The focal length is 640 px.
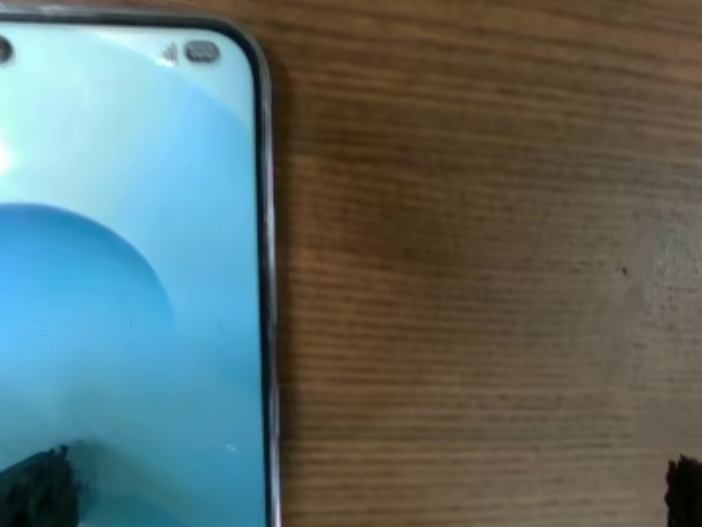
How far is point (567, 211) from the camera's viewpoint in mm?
120

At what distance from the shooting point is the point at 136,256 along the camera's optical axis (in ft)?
0.320

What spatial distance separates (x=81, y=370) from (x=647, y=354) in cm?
10.9

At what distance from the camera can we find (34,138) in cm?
9.1

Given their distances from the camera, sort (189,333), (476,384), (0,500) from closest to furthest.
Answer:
(0,500)
(189,333)
(476,384)

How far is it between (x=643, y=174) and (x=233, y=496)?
97 mm

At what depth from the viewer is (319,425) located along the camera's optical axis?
11.8 cm

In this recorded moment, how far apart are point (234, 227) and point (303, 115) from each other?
0.022 meters

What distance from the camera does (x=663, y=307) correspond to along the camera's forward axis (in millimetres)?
129

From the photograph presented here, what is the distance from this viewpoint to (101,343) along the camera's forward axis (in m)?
0.099

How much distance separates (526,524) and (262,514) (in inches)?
2.28

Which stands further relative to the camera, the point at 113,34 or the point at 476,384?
the point at 476,384

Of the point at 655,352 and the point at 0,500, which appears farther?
the point at 655,352

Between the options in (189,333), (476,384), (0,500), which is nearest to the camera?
(0,500)

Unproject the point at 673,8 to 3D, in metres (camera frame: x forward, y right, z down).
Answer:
(0.116, 0.060, -0.048)

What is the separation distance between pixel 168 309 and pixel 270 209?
0.073ft

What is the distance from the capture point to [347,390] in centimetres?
11.8

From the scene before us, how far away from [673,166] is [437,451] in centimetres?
7.3

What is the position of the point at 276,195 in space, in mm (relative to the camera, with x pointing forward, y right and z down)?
(107, -12, -11)

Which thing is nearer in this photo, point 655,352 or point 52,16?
point 52,16

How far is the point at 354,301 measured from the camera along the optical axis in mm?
114

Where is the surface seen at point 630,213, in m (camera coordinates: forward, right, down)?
(0.123, 0.055, -0.010)

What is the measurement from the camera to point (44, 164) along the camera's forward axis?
9.2 centimetres
